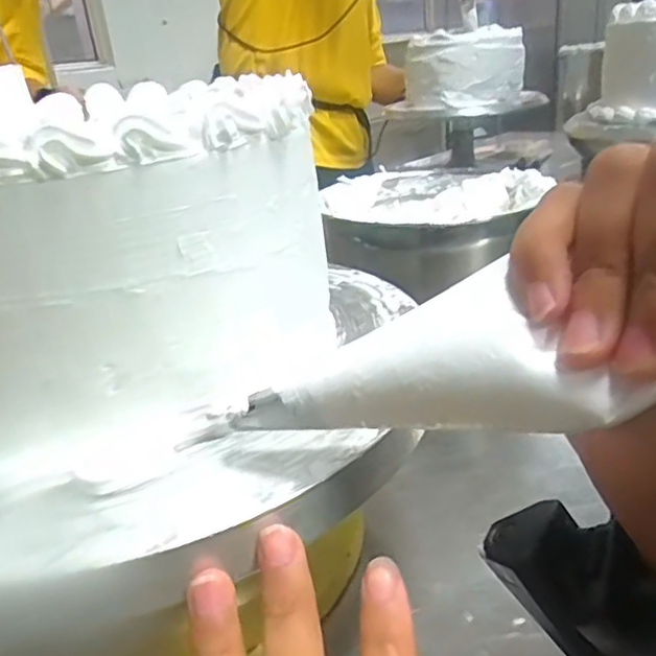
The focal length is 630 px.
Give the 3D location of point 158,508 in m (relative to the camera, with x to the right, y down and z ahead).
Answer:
(-0.055, 0.059, 0.205)

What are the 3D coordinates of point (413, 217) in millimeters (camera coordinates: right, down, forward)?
(78, -101, 576)

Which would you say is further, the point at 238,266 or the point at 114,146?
the point at 238,266

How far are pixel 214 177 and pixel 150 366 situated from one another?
68 mm

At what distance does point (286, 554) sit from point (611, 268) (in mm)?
124

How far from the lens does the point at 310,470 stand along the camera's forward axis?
213 mm

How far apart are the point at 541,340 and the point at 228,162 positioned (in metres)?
0.12

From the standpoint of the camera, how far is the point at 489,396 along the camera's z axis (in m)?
0.16

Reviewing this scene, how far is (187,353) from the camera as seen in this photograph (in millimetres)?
218

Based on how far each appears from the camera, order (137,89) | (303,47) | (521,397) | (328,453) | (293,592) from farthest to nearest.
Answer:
(303,47) → (137,89) → (328,453) → (293,592) → (521,397)

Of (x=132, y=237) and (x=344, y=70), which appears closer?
(x=132, y=237)

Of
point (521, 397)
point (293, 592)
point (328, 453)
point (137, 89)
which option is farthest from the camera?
point (137, 89)

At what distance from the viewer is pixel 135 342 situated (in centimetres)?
21.0

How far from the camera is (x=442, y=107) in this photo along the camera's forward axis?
1.02 metres

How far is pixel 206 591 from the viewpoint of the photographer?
187 mm

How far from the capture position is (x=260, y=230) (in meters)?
0.23

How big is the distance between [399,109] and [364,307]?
2.771ft

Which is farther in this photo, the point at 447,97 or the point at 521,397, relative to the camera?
the point at 447,97

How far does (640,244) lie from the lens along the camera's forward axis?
14.6 cm

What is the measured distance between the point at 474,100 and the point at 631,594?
0.94 meters

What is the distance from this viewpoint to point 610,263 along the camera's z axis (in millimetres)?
153

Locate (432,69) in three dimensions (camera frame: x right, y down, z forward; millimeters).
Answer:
(169, -416, 1009)

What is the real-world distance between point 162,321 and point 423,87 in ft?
3.09
